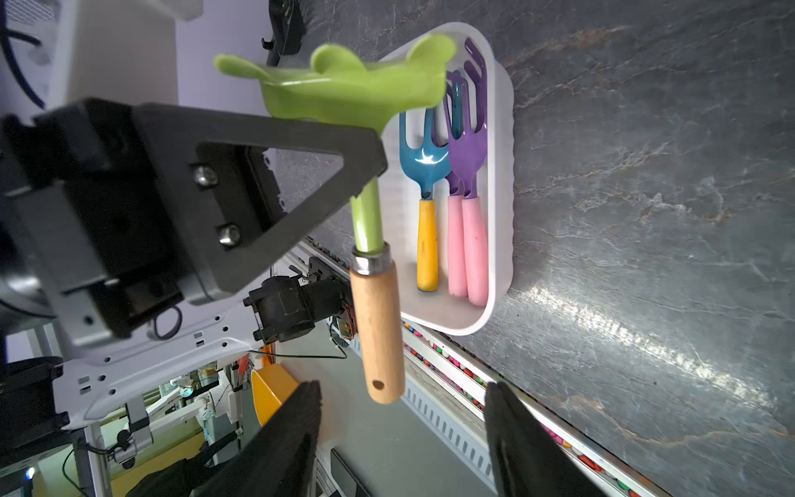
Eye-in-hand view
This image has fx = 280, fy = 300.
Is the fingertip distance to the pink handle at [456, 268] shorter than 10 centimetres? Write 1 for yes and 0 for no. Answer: 0
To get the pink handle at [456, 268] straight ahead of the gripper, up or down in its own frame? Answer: down
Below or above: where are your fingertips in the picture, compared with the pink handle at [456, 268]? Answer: below
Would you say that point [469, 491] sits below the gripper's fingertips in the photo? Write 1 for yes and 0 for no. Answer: 1
